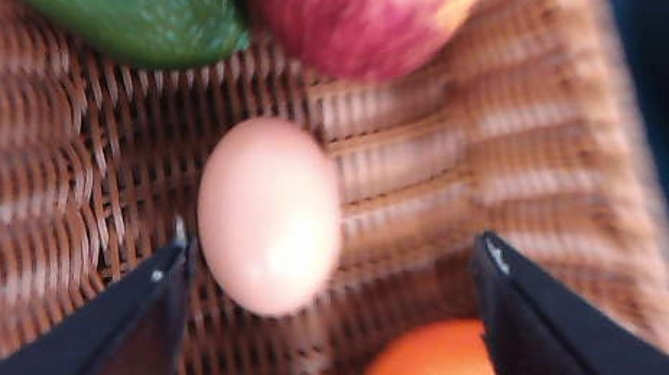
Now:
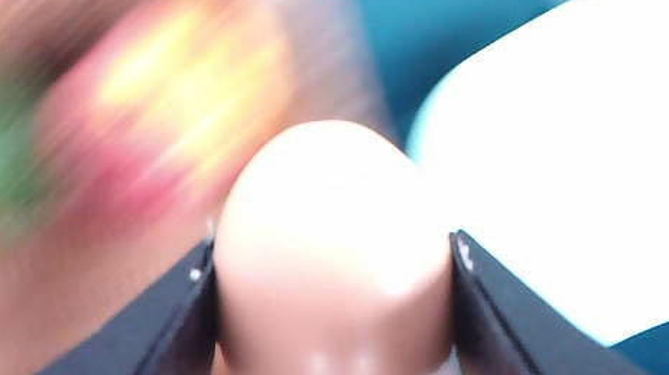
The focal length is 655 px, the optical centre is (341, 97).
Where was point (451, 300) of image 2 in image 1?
on the gripper
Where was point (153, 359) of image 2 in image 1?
on the gripper
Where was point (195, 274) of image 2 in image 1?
on the gripper
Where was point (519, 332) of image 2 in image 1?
on the gripper
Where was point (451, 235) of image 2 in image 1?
on the gripper
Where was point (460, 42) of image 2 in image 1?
out of view
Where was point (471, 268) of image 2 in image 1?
on the gripper
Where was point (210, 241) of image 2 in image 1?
on the gripper
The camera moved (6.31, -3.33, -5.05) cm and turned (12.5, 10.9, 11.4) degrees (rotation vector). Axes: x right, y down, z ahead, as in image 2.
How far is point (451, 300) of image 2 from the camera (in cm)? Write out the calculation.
Same point in image 1: it moves with the camera, so can't triangulate
Depth by eye ≈ 11.1 cm
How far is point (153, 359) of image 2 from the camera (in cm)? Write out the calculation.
Same point in image 1: it moves with the camera, so can't triangulate
Depth by eye ≈ 8.4 cm
